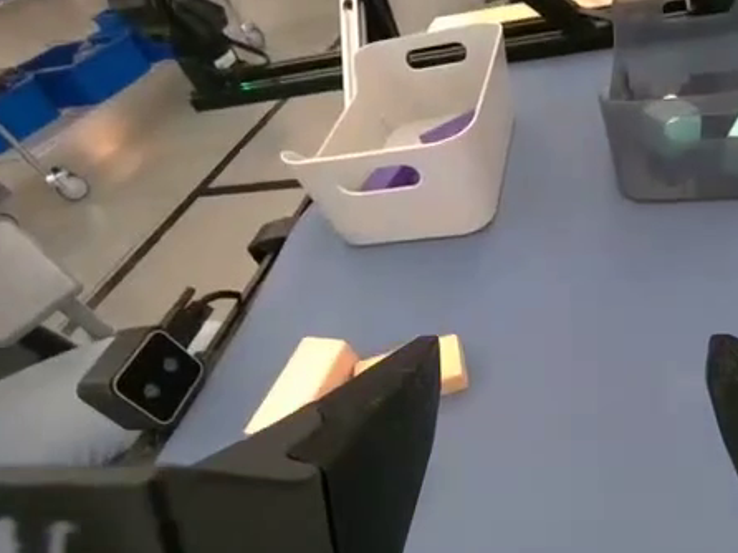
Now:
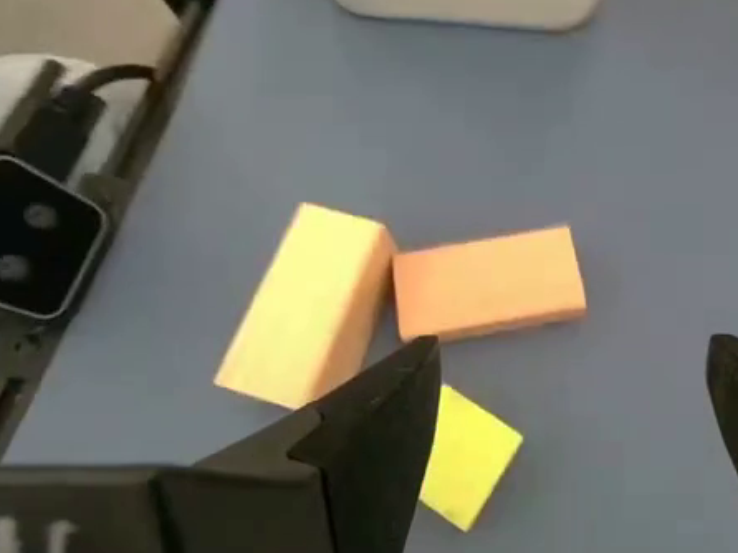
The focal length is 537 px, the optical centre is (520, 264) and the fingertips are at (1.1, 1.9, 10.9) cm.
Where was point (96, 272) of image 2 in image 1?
[193, 400]
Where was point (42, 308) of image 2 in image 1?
[162, 416]
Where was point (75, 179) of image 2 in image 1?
[191, 349]
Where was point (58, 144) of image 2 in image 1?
[185, 329]
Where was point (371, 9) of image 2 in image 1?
[363, 240]
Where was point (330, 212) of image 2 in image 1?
[317, 339]
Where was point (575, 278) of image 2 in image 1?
[456, 359]
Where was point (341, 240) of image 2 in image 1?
[322, 351]
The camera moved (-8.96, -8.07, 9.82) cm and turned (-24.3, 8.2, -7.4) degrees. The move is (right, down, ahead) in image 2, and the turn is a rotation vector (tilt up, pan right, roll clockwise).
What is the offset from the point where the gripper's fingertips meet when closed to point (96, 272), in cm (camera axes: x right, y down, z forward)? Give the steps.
In image 1: (193, 400)
Lens distortion: small
Without the rotation = (193, 400) rotated by (24.3, -8.2, 7.4) degrees = (75, 117)
Parallax in y = 117 - 272 = -155 px
Pixels from centre = 117 - 264 = -147 px
Depth = (focal length * move down - pixels from centre * move ahead) / parallax = (537 * (-8.07) - (-147) * 9.82) / (-155) = (-4333.59 - (-1443.54)) / (-155) = -2890.05 / (-155) = 18.6 cm
Right of the camera ≈ -14.9 cm
Down from the camera ≈ 0.3 cm
From the fingertips = (right, down, depth) - fingertips = (-14.9, 0.3, 18.6) - (1.1, 1.9, 10.9) = (-16.0, -1.6, 7.7) cm
Would closing now pinch that exact spot? no
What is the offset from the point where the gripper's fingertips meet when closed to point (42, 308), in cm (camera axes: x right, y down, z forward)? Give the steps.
In image 1: (162, 416)
Lens distortion: small
Without the rotation = (162, 416) rotated by (24.3, -8.2, 7.4) degrees = (40, 130)
Parallax in y = 130 - 308 = -178 px
Pixels from centre = 130 - 264 = -134 px
Depth = (focal length * move down - pixels from centre * move ahead) / parallax = (537 * (-8.07) - (-134) * 9.82) / (-178) = (-4333.59 - (-1315.88)) / (-178) = -3017.71 / (-178) = 17.0 cm
Right of the camera ≈ -15.4 cm
Down from the camera ≈ 1.4 cm
From the fingertips = (right, down, depth) - fingertips = (-15.4, 1.4, 17.0) - (1.1, 1.9, 10.9) = (-16.5, -0.5, 6.1) cm
Would closing now pinch that exact spot? no
